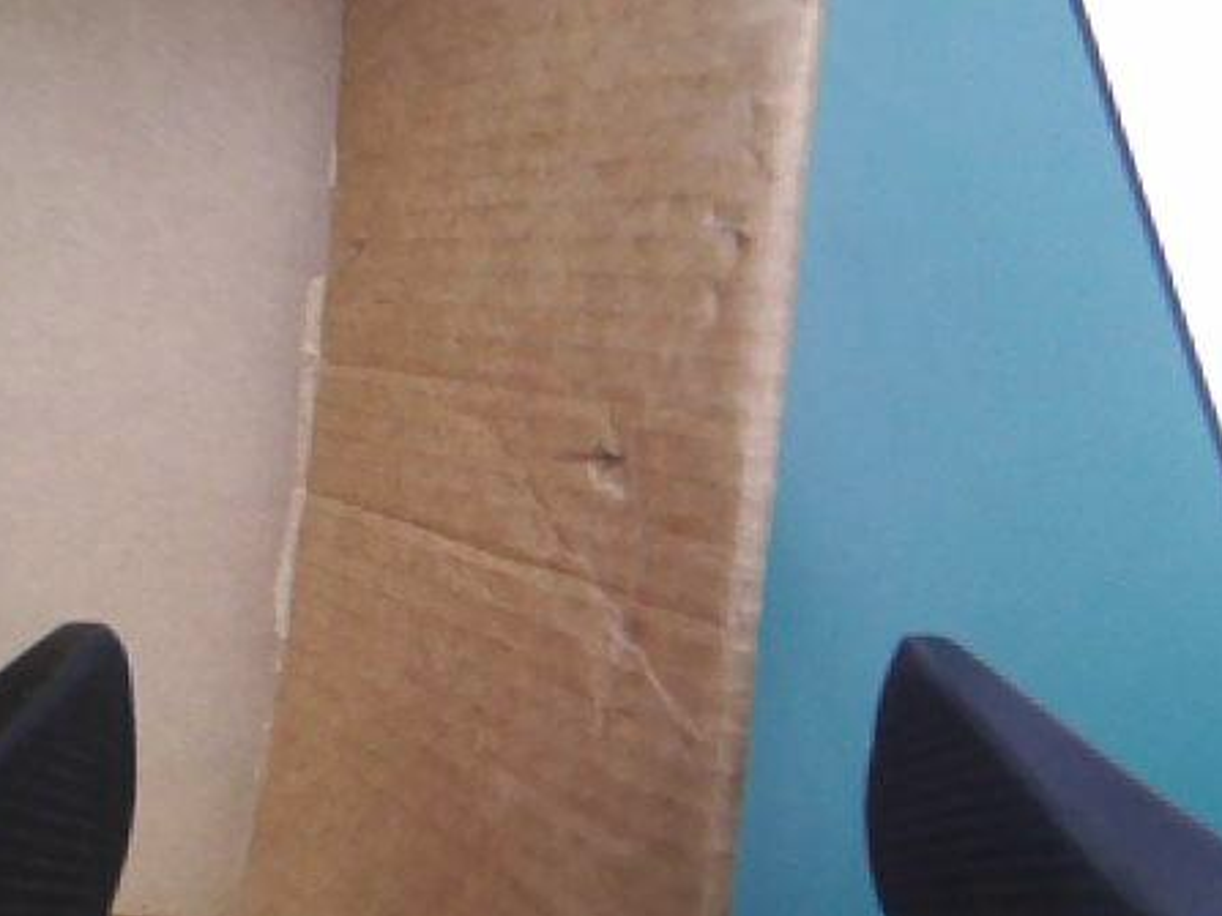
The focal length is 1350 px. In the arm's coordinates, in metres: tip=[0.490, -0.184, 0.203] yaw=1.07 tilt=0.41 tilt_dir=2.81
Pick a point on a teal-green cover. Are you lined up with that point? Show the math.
Teal-green cover: at (1004, 477)
Going straight down, the gripper lands at: (542, 576)
Offset right in the image: about 0.085 m
Offset up in the image: about 0.020 m
Image right, in the arm's axes = (cos(yaw), sin(yaw)) = (cos(1.07), sin(1.07)) = (0.480, 0.877)
Image up, in the arm's axes = (-sin(yaw), cos(yaw)) = (-0.877, 0.480)
Move = offset right * image right + offset up * image up = 0.085 * (0.480, 0.877) + 0.020 * (-0.877, 0.480) = (0.023, 0.084) m
Target = tip + move = (0.490, -0.184) + (0.023, 0.084) = (0.513, -0.100) m
Distance to move = sqrt(0.023^2 + 0.084^2) = 0.087 m
Lined up (within 0.02 m)? 0.087 >= 0.02, so no
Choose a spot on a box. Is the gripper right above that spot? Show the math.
Box: at (34, 313)
Going straight down, the gripper lands at: (542, 576)
Offset right in the image: about -0.094 m
Offset up in the image: about 0.047 m
Image right, in the arm's axes = (cos(yaw), sin(yaw)) = (cos(1.07), sin(1.07)) = (0.480, 0.877)
Image up, in the arm's axes = (-sin(yaw), cos(yaw)) = (-0.877, 0.480)
Move = offset right * image right + offset up * image up = -0.094 * (0.480, 0.877) + 0.047 * (-0.877, 0.480) = (-0.086, -0.060) m
Target = tip + move = (0.490, -0.184) + (-0.086, -0.060) = (0.404, -0.244) m
Distance to move = sqrt((-0.086)^2 + (-0.060)^2) = 0.105 m
Lined up (within 0.02 m)? 0.105 >= 0.02, so no
